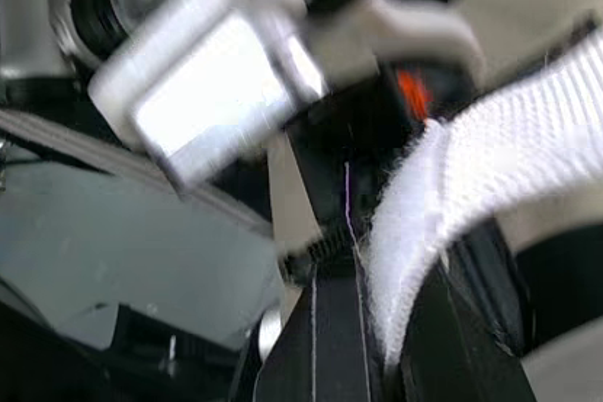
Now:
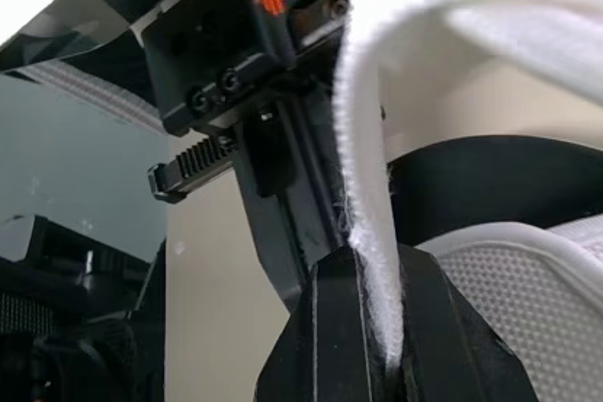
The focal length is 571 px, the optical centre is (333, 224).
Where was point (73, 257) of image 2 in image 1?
[154, 343]
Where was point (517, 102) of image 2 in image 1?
out of view
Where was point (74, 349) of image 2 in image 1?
out of view
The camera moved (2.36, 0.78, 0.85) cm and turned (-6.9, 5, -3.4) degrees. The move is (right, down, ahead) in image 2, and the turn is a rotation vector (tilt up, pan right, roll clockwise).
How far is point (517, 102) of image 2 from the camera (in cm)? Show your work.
In image 1: out of view, so can't triangulate
Depth ≈ 17.4 cm
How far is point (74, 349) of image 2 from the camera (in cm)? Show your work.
In image 1: out of view, so can't triangulate
Depth ≈ 32.6 cm
